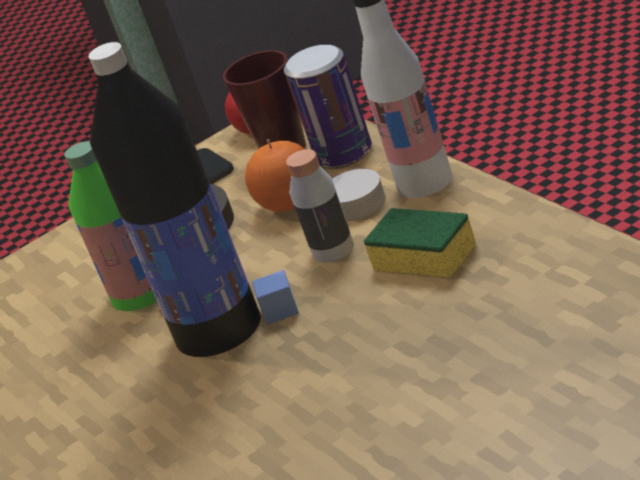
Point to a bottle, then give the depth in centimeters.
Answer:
(105, 233), 162.4 centimeters

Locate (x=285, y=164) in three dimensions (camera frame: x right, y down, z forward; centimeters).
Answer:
(-3.6, -7.8, 170.6)

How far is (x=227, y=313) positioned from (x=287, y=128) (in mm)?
340

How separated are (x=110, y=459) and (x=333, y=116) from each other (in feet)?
1.57

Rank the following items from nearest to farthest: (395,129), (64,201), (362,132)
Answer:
1. (395,129)
2. (362,132)
3. (64,201)

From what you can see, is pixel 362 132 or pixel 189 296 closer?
pixel 189 296

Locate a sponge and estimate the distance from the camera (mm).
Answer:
(420, 242), 1552 mm

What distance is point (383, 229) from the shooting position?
5.218 ft

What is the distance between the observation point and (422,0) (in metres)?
3.70

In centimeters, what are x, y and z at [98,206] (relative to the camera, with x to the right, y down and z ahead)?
(-21.7, -3.3, 160.9)

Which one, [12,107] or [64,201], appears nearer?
[64,201]

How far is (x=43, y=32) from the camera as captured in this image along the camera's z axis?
422.4 centimetres

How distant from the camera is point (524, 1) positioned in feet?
11.63

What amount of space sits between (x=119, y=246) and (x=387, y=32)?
13.36 inches

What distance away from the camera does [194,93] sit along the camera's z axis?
329.5cm

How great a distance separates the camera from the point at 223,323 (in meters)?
1.55

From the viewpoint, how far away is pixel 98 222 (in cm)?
161.7

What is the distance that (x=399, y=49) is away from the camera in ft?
5.31

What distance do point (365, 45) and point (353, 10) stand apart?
1.81 metres
